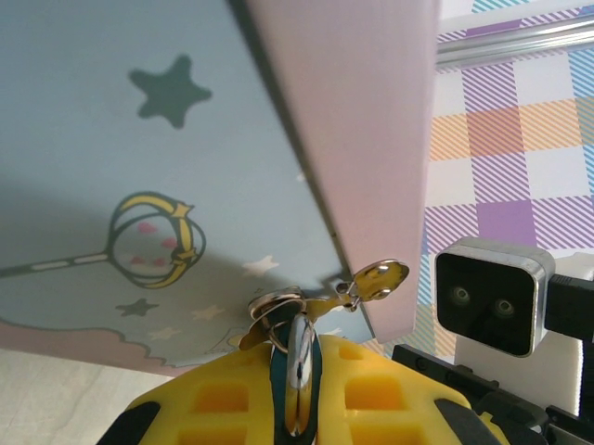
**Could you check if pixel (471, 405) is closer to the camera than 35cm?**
yes

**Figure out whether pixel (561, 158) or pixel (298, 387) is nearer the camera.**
pixel (298, 387)

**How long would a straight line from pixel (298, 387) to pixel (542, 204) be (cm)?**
Somewhere around 71.4cm.

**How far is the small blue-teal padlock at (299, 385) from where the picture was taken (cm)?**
Around 6.1cm.

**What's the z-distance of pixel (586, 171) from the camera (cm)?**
About 61.4cm.

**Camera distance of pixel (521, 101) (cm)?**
Looks like 66.3cm.

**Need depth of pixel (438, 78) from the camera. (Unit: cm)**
Pixel (438, 78) sits about 71.3cm away.

